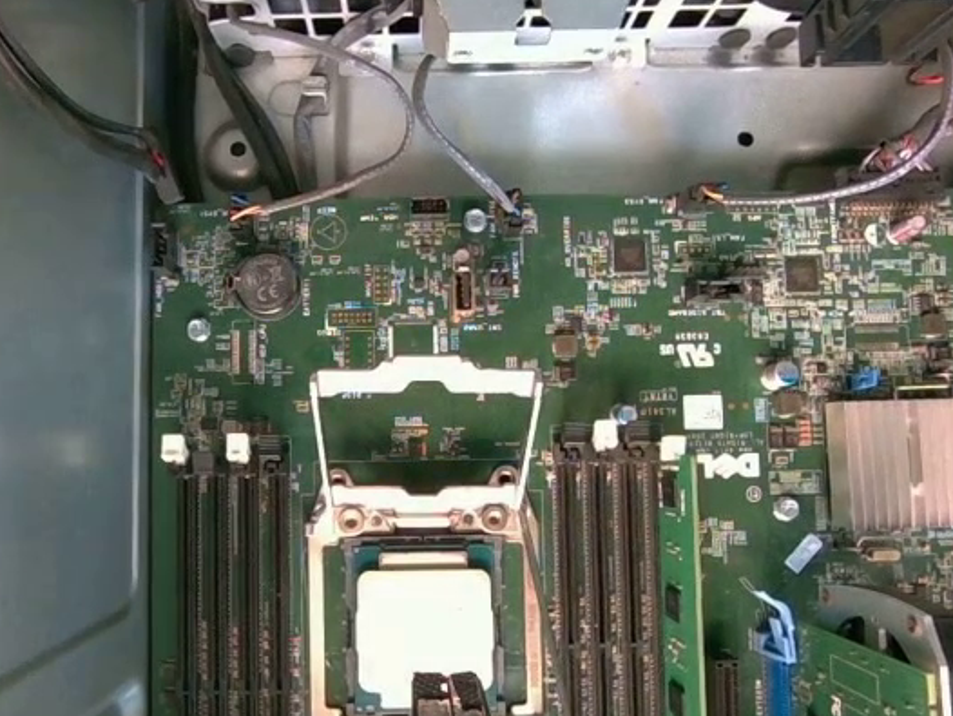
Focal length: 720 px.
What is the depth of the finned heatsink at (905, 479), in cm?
23.1
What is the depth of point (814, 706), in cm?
20.9
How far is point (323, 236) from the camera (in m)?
0.24
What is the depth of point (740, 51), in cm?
26.1
